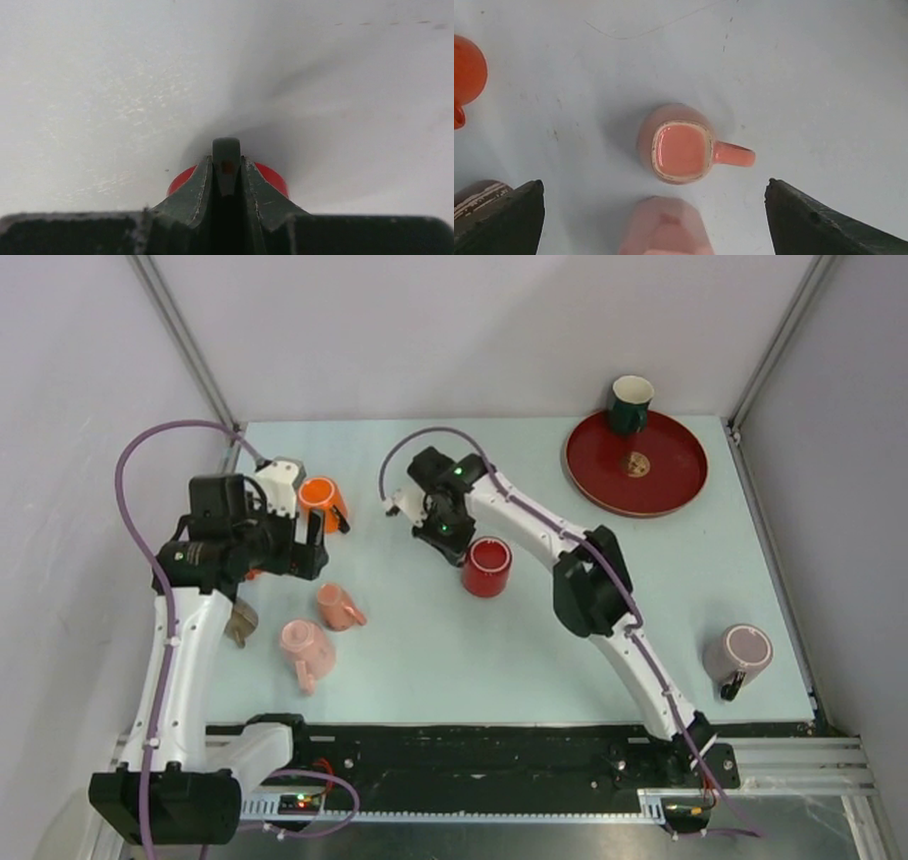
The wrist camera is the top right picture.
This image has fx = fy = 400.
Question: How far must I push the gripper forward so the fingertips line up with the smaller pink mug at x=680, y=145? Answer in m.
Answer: About 0.091 meters, forward only.

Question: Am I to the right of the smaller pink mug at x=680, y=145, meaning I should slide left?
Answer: no

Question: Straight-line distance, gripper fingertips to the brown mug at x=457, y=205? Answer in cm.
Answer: It's 21.7 centimeters.

